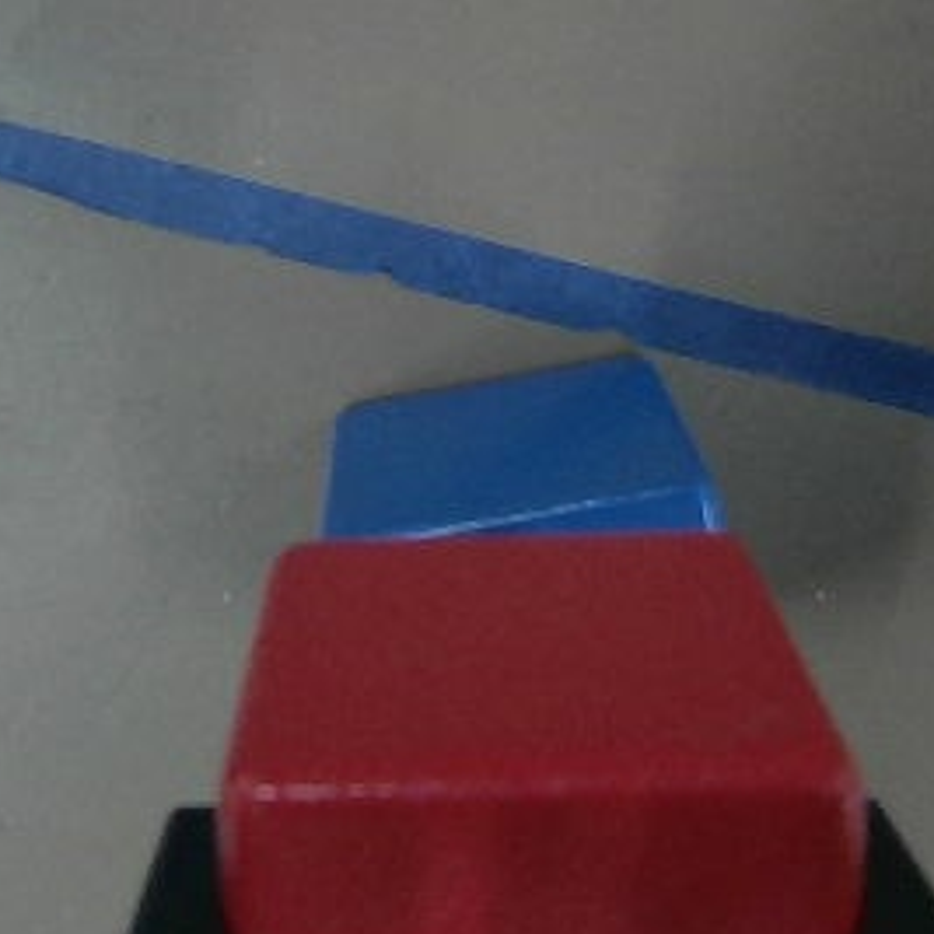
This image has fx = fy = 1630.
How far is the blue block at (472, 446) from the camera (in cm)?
23.1
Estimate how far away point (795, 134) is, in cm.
23.3
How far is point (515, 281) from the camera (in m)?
0.239
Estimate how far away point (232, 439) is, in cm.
24.6
